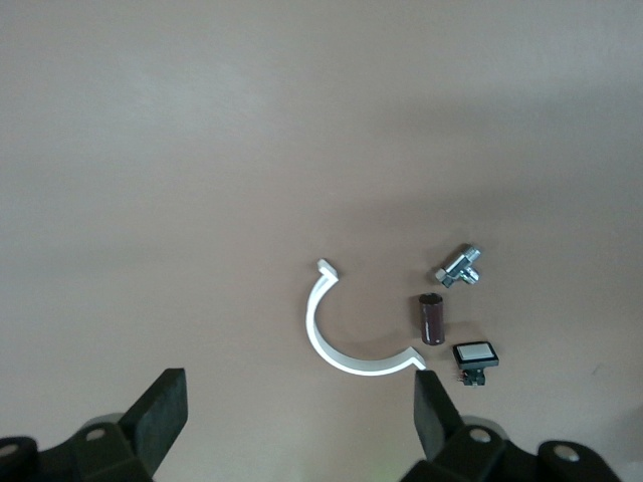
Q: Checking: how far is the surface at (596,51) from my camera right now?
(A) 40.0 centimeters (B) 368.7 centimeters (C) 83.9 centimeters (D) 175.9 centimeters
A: A
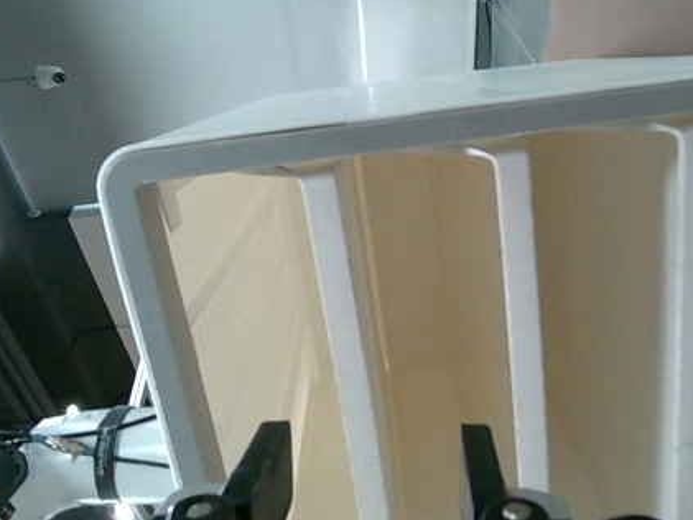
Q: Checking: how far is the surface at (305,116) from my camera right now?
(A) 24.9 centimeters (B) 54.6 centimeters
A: A
